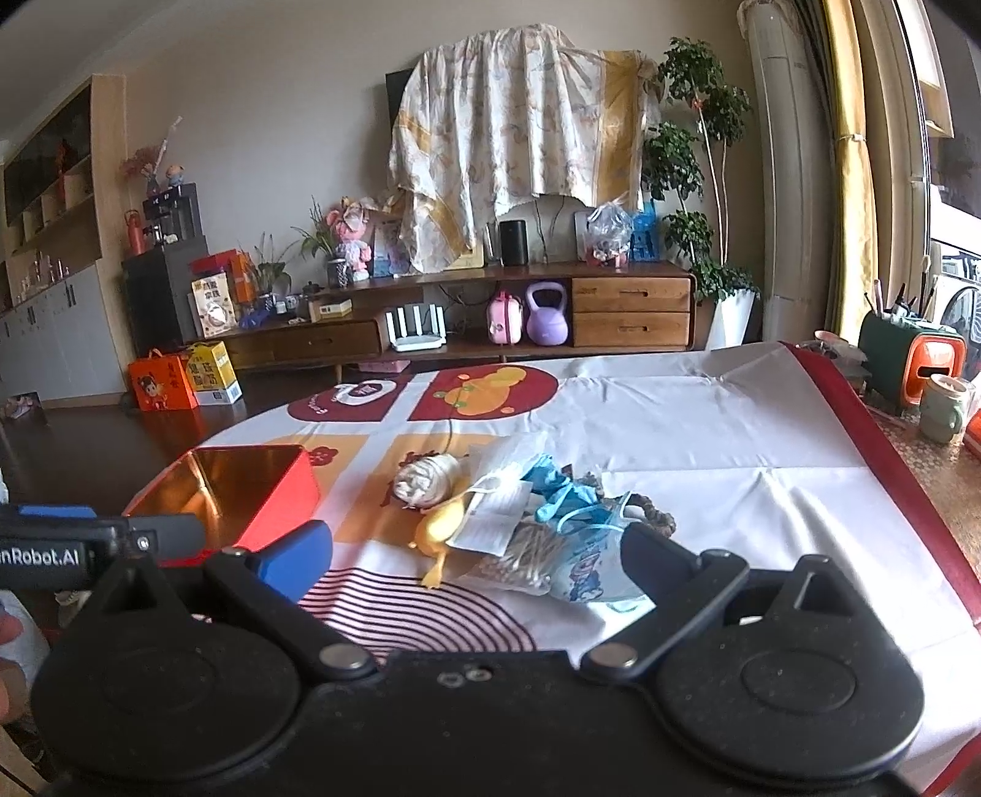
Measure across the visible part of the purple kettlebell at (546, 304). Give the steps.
Physical span ≈ 26.9 cm
Edge pixels: (546, 281), (547, 345)
Span in the image = √((547 − 546)² + (345 − 281)²) = 64 px
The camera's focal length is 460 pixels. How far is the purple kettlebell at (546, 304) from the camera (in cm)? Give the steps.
Depth = focal length × physical span ÷ span in the image = 460 × 26.9 ÷ 64 = 193.3 cm
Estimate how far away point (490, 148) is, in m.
1.733
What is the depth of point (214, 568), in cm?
7.7
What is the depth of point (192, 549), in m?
0.153
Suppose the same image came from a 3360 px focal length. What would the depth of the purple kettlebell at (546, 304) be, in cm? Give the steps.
Depth = focal length × physical span ÷ span in the image = 3360 × 26.9 ÷ 64 = 1412.2 cm
